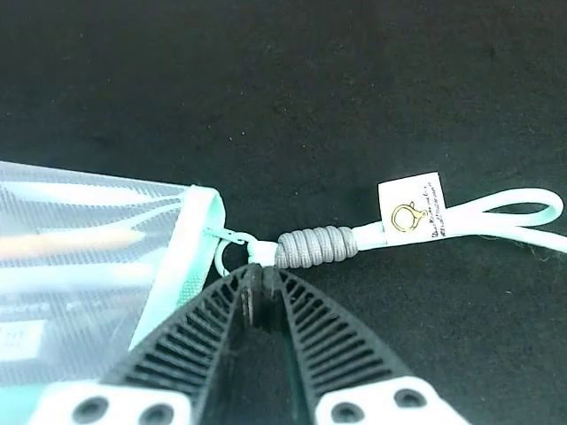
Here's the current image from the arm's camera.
Input: Which would survive longer if the image were gradually cropped from the right: the teal pouch or the small white tag located at x=412, y=203?
Output: the teal pouch
Input: Which way would a fan aimed from the teal pouch at the small white tag located at x=412, y=203 push the air, left or right as seen by the camera?
Output: right
